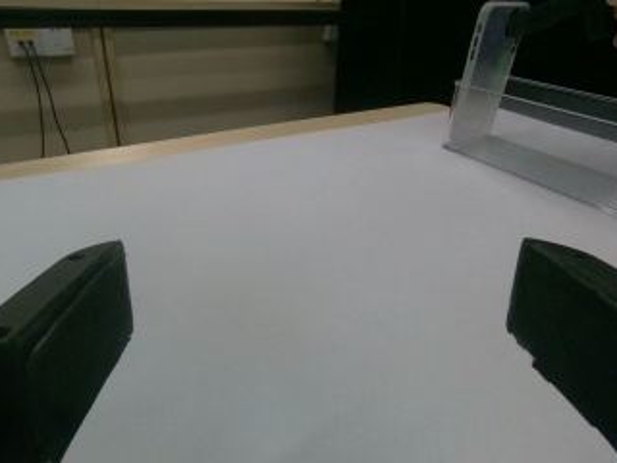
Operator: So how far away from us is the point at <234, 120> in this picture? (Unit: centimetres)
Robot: 170.8 centimeters.
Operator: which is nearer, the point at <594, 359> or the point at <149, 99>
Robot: The point at <594, 359>.
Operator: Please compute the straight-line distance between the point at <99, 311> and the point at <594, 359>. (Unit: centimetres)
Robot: 9.0 centimeters.
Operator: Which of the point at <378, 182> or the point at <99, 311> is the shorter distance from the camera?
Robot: The point at <99, 311>.
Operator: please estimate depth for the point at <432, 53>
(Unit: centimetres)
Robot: 124.3 centimeters.
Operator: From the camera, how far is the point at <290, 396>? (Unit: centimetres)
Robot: 19.0 centimeters.
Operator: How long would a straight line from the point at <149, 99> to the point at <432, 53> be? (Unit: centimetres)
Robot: 94.9 centimeters.
